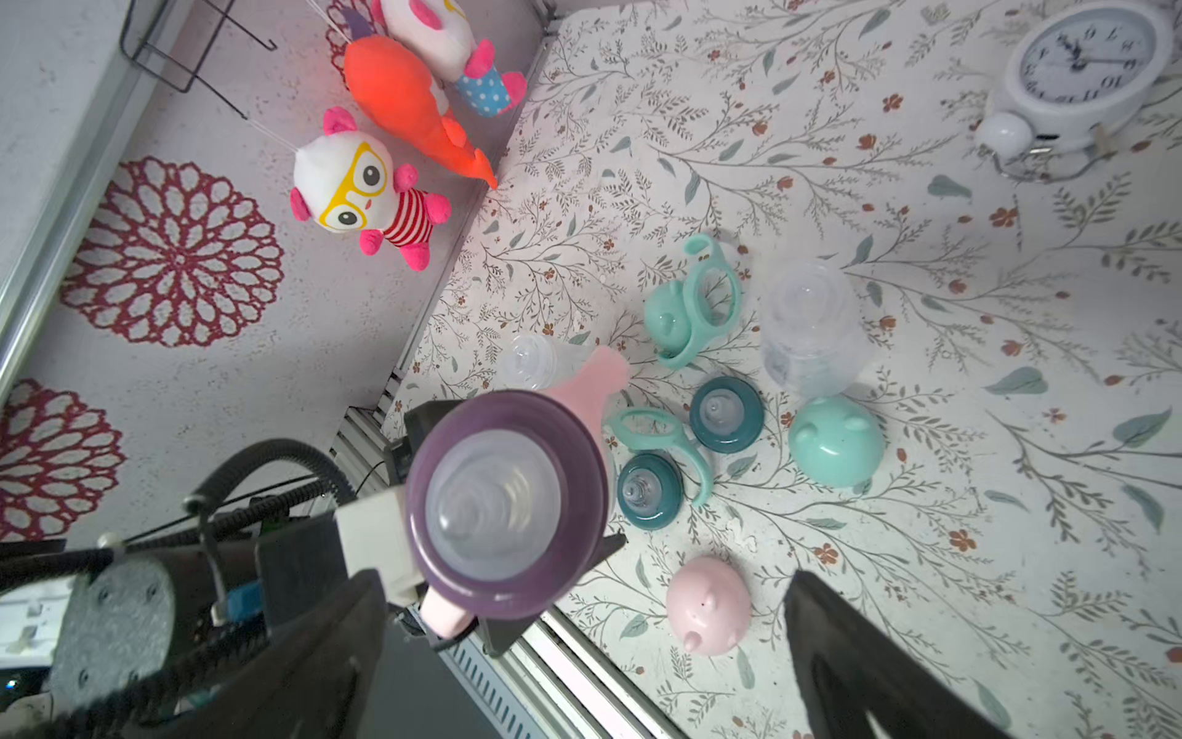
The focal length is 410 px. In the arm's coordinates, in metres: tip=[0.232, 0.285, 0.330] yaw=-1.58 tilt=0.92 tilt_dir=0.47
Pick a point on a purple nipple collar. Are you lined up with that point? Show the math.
Purple nipple collar: at (505, 505)
Going straight down, the gripper lands at: (781, 534)
Offset right in the image ≈ -0.026 m
Offset up in the image ≈ 0.019 m
Image right, in the arm's axes = (cos(yaw), sin(yaw)) = (cos(-1.58), sin(-1.58)) = (-0.009, -1.000)
Image up, in the arm's axes = (-sin(yaw), cos(yaw)) = (1.000, -0.009)
Move = offset right × image right + offset up × image up = -0.026 × (-0.009, -1.000) + 0.019 × (1.000, -0.009) = (0.019, 0.026) m
Target = tip + move = (0.232, 0.285) + (0.019, 0.026) = (0.251, 0.311) m
Length of the move = √(0.019² + 0.026²) = 0.032 m
Lined up (within 0.02 m)? 0.032 ≥ 0.02, so no
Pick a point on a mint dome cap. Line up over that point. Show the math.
Mint dome cap: at (833, 441)
Going straight down, the gripper lands at: (781, 534)
Offset right in the image ≈ 0.050 m
Offset up in the image ≈ 0.064 m
Image right, in the arm's axes = (cos(yaw), sin(yaw)) = (cos(-1.58), sin(-1.58)) = (-0.009, -1.000)
Image up, in the arm's axes = (-sin(yaw), cos(yaw)) = (1.000, -0.009)
Move = offset right × image right + offset up × image up = 0.050 × (-0.009, -1.000) + 0.064 × (1.000, -0.009) = (0.064, -0.051) m
Target = tip + move = (0.232, 0.285) + (0.064, -0.051) = (0.296, 0.234) m
Length of the move = √(0.064² + (-0.051)²) = 0.082 m
Lined up before moving (within 0.02 m)? 0.082 ≥ 0.02, so no
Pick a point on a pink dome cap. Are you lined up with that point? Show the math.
Pink dome cap: at (708, 605)
Going straight down, the gripper lands at: (781, 534)
Offset right in the image ≈ -0.052 m
Offset up in the image ≈ -0.047 m
Image right, in the arm's axes = (cos(yaw), sin(yaw)) = (cos(-1.58), sin(-1.58)) = (-0.009, -1.000)
Image up, in the arm's axes = (-sin(yaw), cos(yaw)) = (1.000, -0.009)
Move = offset right × image right + offset up × image up = -0.052 × (-0.009, -1.000) + (-0.047) × (1.000, -0.009) = (-0.047, 0.052) m
Target = tip + move = (0.232, 0.285) + (-0.047, 0.052) = (0.185, 0.337) m
Length of the move = √((-0.047)² + 0.052²) = 0.070 m
Lined up (within 0.02 m)? 0.070 ≥ 0.02, so no
